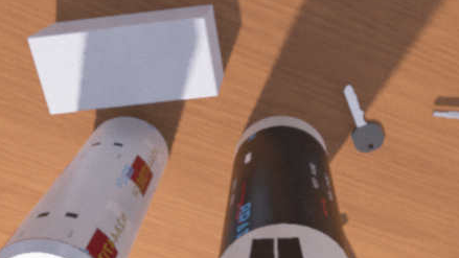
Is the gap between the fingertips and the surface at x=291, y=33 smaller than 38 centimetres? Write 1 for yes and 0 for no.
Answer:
1
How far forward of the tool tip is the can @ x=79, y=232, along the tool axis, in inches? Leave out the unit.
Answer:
2.8
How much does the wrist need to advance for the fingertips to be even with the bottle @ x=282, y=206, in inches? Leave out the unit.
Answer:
3.4
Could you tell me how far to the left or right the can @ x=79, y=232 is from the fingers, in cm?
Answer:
8.5 to the left
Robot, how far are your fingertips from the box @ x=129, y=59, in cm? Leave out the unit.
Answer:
17.6
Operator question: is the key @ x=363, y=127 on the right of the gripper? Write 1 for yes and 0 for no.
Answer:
1
